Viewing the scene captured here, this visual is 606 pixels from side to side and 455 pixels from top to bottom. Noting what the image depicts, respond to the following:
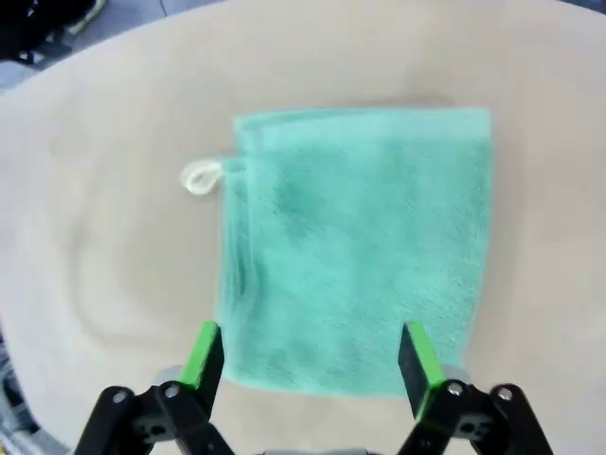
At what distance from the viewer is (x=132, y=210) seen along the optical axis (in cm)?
28.2

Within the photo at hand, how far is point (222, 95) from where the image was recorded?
237 mm

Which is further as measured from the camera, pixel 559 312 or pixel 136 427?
pixel 559 312

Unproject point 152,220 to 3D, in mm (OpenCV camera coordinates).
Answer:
(-130, -13, 276)

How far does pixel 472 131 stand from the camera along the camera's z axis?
0.180 meters

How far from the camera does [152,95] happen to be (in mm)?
254

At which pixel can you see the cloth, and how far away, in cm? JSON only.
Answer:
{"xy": [360, 246], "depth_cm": 21.2}

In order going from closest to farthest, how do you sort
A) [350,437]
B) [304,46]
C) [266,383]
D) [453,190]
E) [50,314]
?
[453,190] → [304,46] → [266,383] → [350,437] → [50,314]

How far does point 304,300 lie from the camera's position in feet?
0.751

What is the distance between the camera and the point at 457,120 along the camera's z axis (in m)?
0.181

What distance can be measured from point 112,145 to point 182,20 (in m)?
0.129

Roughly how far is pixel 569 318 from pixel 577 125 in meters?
0.139

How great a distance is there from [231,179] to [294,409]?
20.1cm

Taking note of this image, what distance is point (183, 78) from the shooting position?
24.3cm

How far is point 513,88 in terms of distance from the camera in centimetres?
18.0

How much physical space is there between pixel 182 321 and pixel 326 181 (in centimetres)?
18.4

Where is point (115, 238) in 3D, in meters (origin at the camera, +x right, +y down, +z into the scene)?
(-0.181, 0.003, 0.295)
